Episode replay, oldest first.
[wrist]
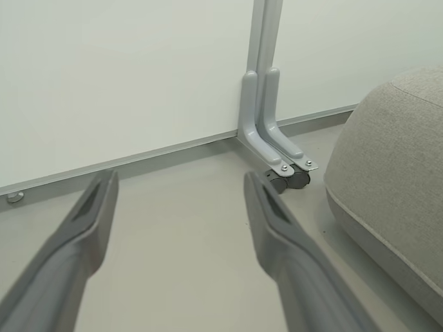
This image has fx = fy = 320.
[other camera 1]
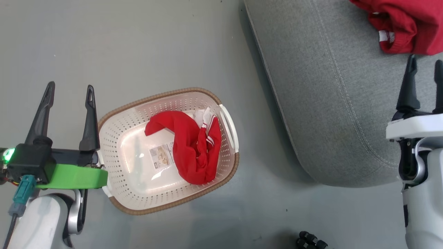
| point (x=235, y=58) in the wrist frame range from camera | 73.8 cm |
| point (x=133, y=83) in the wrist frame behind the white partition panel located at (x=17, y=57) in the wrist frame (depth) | 14.3 cm |
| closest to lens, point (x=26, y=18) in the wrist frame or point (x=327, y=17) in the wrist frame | Point (x=26, y=18) in the wrist frame |
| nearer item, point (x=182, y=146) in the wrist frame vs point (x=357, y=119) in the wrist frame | Point (x=357, y=119) in the wrist frame |
